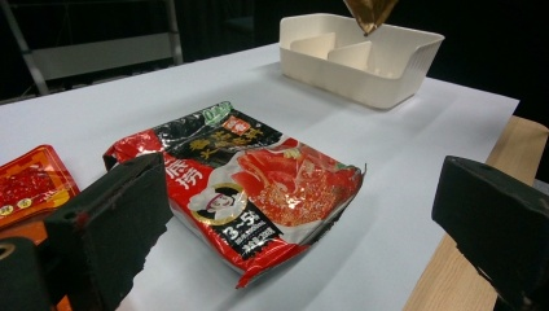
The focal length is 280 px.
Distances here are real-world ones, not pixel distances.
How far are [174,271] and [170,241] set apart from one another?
1.02 inches

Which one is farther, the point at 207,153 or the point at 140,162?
the point at 207,153

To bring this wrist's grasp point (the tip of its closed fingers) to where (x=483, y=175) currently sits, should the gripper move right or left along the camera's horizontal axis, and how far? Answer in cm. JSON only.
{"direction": "right", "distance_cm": 4.6}

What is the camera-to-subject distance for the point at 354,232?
0.742 ft

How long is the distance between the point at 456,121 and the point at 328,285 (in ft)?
1.095

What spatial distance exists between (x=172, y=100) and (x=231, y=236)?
0.966ft

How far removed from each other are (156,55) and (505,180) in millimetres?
2001

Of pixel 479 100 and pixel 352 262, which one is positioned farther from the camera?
pixel 479 100

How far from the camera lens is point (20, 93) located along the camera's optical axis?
1.742 m

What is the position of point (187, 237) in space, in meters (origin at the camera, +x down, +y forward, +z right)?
(0.062, 0.214, -0.067)

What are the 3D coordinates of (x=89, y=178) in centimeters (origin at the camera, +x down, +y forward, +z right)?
(2.1, 26.4, -17.5)

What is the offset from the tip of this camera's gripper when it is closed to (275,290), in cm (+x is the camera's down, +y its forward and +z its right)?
(8.1, 7.0, -0.9)

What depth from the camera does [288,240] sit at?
0.588 feet

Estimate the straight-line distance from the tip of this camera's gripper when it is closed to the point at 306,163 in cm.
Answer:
12.2

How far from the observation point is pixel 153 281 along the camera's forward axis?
18.5 centimetres

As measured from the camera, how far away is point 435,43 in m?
0.393

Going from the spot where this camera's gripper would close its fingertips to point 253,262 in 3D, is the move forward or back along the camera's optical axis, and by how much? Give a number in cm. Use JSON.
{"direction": "forward", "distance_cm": 4.9}

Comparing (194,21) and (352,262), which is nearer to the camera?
(352,262)

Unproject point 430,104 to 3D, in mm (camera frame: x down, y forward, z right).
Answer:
(-81, 439, 245)

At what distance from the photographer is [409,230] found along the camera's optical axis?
23.0cm

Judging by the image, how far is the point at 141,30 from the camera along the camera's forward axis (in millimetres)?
1947

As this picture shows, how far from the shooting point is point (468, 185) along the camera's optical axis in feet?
0.254

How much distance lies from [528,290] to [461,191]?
2.7 centimetres

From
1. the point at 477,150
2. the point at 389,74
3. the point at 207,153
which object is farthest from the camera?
the point at 389,74

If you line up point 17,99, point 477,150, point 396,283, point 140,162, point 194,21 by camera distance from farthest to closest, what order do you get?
point 194,21 → point 17,99 → point 477,150 → point 396,283 → point 140,162

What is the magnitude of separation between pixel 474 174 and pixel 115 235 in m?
0.093

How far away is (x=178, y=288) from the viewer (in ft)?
0.598
